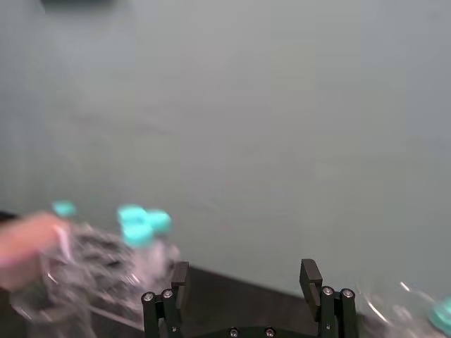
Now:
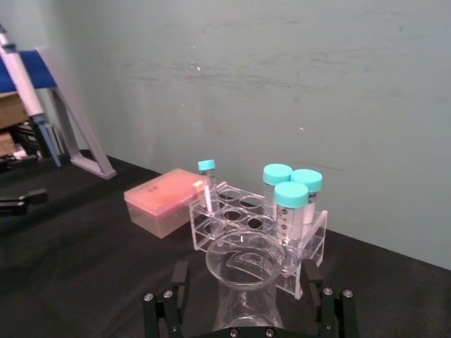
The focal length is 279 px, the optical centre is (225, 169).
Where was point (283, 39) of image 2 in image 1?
[162, 95]
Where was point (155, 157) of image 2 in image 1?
[27, 199]
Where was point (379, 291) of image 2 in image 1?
[219, 316]
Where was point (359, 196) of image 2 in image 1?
[228, 234]
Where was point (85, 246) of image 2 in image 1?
out of view
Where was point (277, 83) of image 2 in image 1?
[157, 132]
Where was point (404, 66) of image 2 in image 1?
[254, 128]
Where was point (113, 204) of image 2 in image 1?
out of view
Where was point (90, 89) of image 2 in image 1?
out of view
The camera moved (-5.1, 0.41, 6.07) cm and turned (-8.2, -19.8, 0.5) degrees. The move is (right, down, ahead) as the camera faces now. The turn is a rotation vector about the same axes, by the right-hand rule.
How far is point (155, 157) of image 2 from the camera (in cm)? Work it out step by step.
Same point in image 1: (27, 199)
Lens distortion: small
Corrected for the turn = (27, 199) rotated by (8.2, 19.8, -0.5) degrees = (148, 158)
Shift in x = 148 - 155 = -7 px, too small to triangulate
Depth ≈ 111.6 cm
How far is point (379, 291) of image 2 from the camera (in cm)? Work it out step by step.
Same point in image 1: (219, 316)
Lens distortion: small
Corrected for the turn = (219, 316) rotated by (8.2, 19.8, -0.5) degrees = (317, 274)
Shift in x = 317 - 379 = -62 px
Pixels from centre = 317 - 225 = 92 px
Depth = (focal length · move right - pixels from centre · move ahead) / shift = (279 · (-5.1) - 92 · 6.07) / (-62) = (-1422.9 - 558.44) / (-62) = -1981.34 / (-62) = 32.0 cm
